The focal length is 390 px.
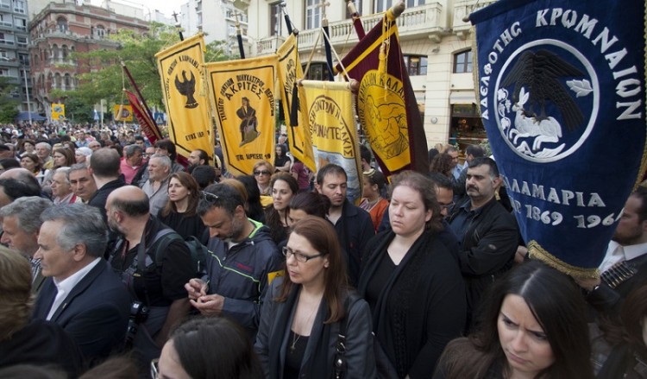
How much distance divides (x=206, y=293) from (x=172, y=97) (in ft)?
16.3

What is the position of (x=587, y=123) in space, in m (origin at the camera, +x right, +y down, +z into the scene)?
(1.12, -0.28, 1.67)

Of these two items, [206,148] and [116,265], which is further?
[206,148]

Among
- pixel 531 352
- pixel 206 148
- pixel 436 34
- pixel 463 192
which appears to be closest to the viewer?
pixel 531 352

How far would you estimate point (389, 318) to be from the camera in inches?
92.0

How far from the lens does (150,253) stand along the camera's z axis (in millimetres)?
2855

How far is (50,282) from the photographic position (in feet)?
8.41

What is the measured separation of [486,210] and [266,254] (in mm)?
1852

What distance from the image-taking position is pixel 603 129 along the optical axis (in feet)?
5.30

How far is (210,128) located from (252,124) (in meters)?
1.11

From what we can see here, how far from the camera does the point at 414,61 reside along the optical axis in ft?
57.8

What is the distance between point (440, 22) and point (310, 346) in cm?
1648

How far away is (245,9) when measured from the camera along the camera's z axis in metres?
24.1

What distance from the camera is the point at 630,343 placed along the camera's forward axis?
1.63m

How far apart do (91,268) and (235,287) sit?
0.91m

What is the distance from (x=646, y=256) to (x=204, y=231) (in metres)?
3.55

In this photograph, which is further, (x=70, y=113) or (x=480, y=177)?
(x=70, y=113)

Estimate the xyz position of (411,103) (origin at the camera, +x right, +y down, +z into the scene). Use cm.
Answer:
(88, -85, 389)

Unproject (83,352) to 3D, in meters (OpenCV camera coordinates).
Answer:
(-1.29, 0.88, 2.12)

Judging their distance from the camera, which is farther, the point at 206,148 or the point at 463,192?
the point at 206,148

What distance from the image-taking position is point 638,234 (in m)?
2.50

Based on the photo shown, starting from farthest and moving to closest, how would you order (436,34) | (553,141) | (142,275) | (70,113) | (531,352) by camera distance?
(70,113) → (436,34) → (142,275) → (553,141) → (531,352)

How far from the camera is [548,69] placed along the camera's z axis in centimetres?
178
